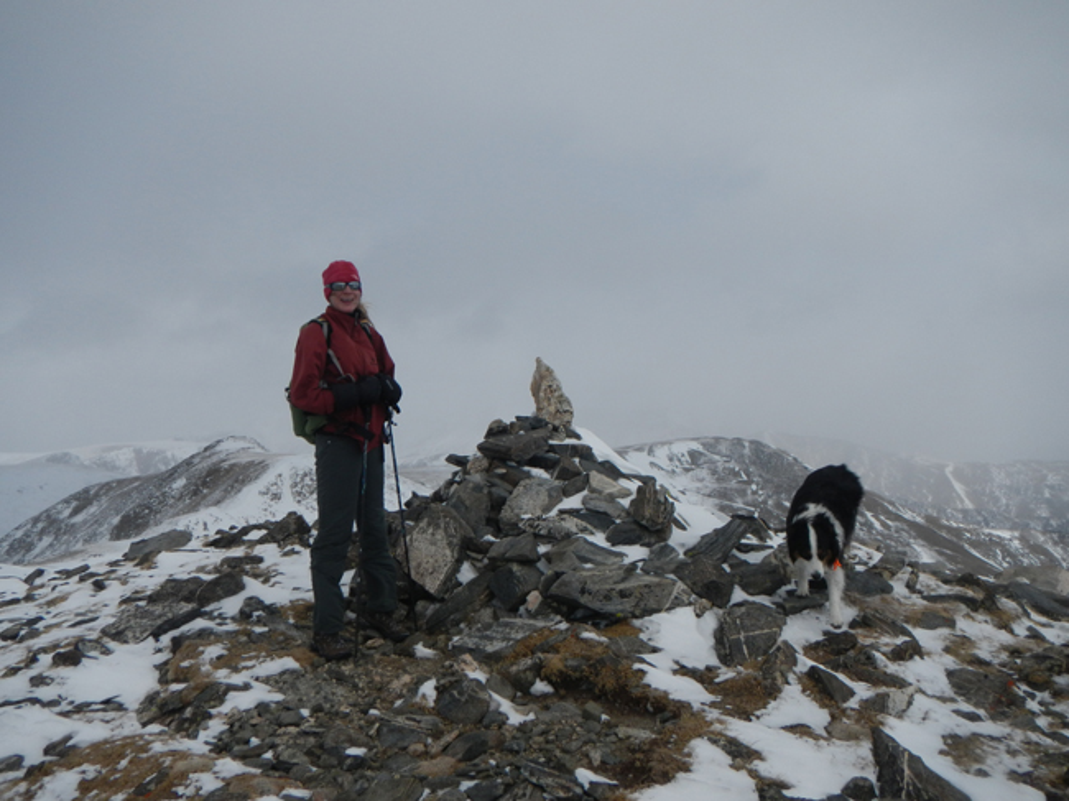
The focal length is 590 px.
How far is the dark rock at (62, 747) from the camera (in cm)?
496.3
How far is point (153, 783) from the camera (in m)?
4.258
